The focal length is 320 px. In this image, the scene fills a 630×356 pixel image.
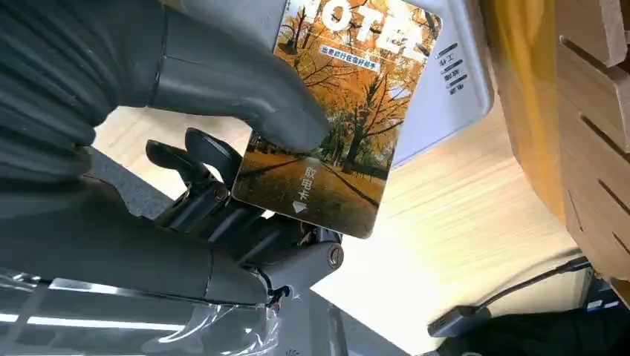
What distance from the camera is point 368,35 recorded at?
0.410 ft

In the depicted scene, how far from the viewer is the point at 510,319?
42.5 centimetres

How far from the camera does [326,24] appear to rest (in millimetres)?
124
